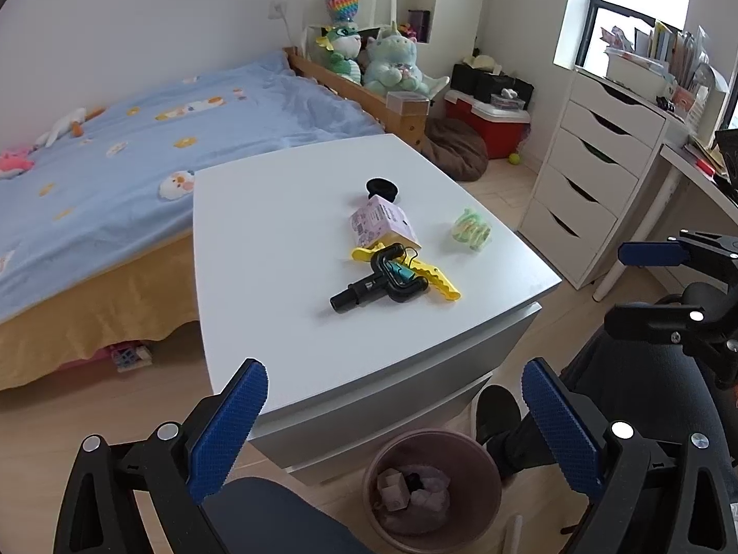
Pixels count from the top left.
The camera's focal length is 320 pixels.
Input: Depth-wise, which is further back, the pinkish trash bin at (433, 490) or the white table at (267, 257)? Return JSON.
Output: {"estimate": "pinkish trash bin"}
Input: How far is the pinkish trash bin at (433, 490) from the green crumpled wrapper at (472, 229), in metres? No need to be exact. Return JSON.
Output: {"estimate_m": 0.51}
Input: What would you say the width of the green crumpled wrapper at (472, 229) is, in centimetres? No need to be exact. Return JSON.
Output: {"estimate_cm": 4}
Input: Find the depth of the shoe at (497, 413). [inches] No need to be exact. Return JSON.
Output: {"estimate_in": 25}
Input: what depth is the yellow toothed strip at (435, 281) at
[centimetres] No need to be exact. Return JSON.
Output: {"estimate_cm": 28}
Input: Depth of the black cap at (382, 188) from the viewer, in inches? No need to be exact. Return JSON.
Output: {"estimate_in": 14}
